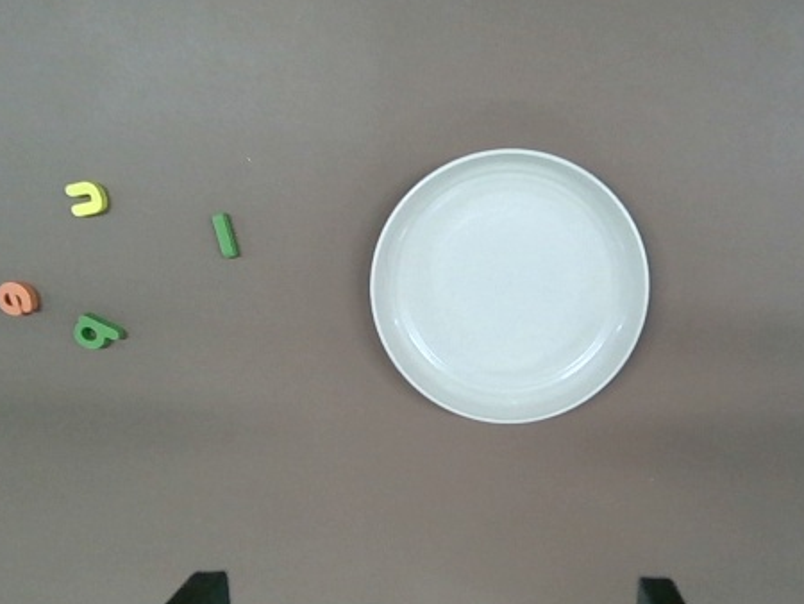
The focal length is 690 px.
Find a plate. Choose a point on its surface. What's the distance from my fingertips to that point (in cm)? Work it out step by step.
Where the fingertips would meet: at (439, 592), depth ~ 16.4 cm
Plate: at (510, 261), depth ~ 50.9 cm
Ahead = object depth - fingertip depth = 50.9 - 16.4 = 34.5 cm
Right of the fingertips ~ 2.9 cm
Down from the fingertips ~ -11.8 cm
Distance = sqrt(ahead**2 + right**2 + down**2) = sqrt(34.5**2 + 2.9**2 + (-11.8)**2) = 36.6 cm
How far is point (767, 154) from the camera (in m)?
0.490
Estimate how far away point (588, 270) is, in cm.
50.9
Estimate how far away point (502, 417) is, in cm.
52.1
